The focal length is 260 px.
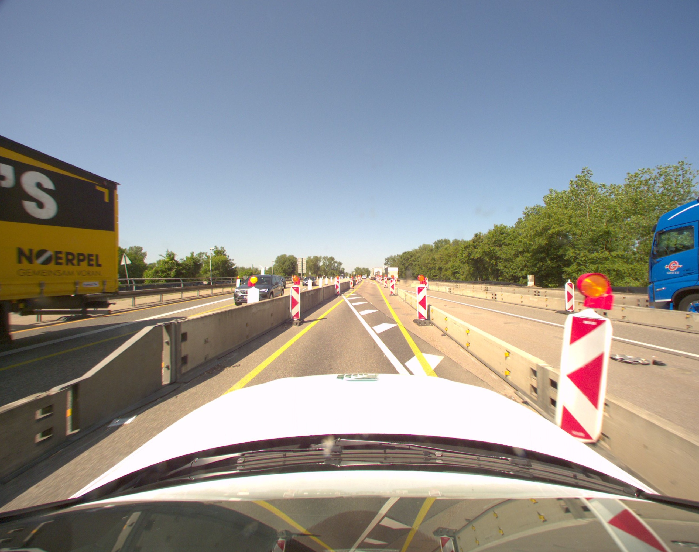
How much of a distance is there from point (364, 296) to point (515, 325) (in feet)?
41.8

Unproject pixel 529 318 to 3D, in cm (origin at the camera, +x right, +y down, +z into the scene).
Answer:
(588, 147, 880)

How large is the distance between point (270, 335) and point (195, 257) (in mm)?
24863

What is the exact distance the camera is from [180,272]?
24.9m

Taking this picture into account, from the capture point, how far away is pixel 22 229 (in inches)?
196

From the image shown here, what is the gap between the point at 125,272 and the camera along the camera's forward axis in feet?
24.4

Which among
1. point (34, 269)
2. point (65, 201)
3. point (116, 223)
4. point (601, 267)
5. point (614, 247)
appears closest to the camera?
point (34, 269)

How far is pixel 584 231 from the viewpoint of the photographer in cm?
2903

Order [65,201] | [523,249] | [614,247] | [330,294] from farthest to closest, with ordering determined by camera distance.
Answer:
[523,249] > [614,247] > [330,294] > [65,201]

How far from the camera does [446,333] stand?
21.8 feet

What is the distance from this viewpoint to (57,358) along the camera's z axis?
16.0 ft

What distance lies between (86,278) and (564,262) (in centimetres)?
3542

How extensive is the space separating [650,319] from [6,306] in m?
15.2

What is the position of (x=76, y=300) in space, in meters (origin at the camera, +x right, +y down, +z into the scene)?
(-7.04, 0.65, 6.64)

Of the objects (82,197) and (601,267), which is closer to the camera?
(82,197)

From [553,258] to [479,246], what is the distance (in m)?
13.9

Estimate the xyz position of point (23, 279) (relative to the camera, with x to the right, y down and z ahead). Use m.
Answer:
(-6.37, 0.09, 5.04)

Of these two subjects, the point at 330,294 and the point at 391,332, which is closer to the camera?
the point at 391,332

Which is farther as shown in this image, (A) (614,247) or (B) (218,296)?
(A) (614,247)

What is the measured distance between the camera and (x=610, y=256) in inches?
890

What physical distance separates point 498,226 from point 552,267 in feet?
38.6

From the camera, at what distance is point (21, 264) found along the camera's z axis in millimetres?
4973

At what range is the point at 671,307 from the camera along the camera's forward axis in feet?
26.1
